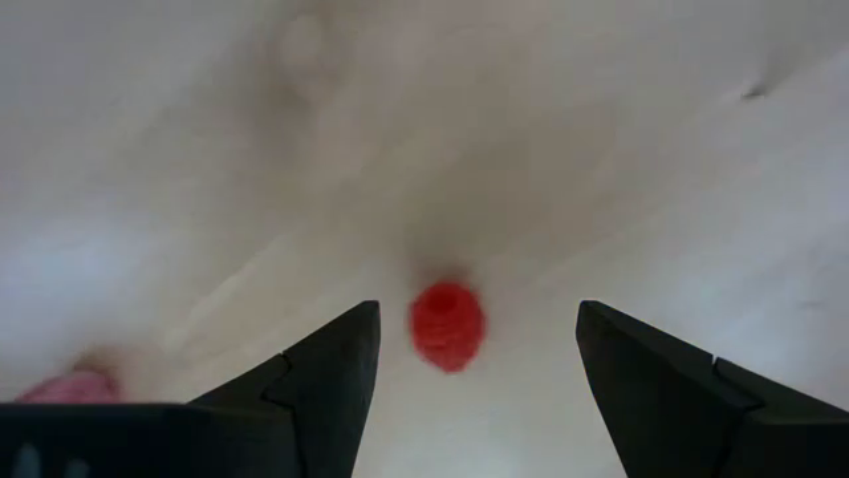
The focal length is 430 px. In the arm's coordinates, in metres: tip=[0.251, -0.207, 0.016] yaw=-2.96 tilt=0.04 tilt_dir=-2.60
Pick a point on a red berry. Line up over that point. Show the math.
Red berry: pixel (446, 323)
Spot straight below the gripper: (462, 294)
Error right in the image ≈ -0.005 m
Error up in the image ≈ -0.007 m
Image right, in the arm's axes = (cos(yaw), sin(yaw)) = (cos(-2.96), sin(-2.96)) = (-0.984, -0.181)
Image up, in the arm's axes = (-sin(yaw), cos(yaw)) = (0.181, -0.984)
Move = error right × image right + error up × image up = -0.005 × (-0.984, -0.181) + (-0.007) × (0.181, -0.984) = (0.004, 0.008) m
Goal = tip + move = (0.251, -0.207) + (0.004, 0.008) = (0.255, -0.199) m
Length of the move = √(0.004² + 0.008²) = 0.009 m
Lined up already (within 0.02 m)? 0.009 < 0.02, so yes
